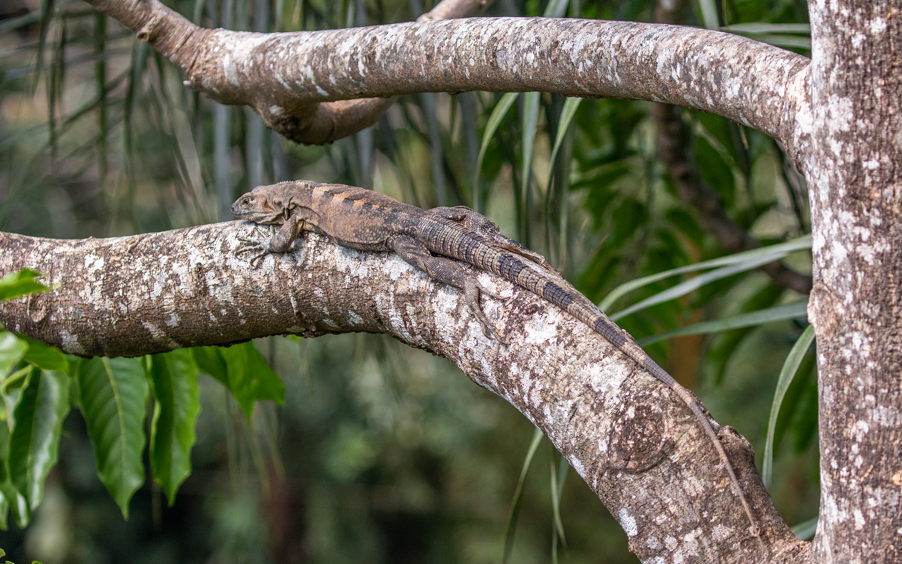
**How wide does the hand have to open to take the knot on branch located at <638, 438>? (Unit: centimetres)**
8.2

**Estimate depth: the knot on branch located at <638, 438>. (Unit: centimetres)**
109.1

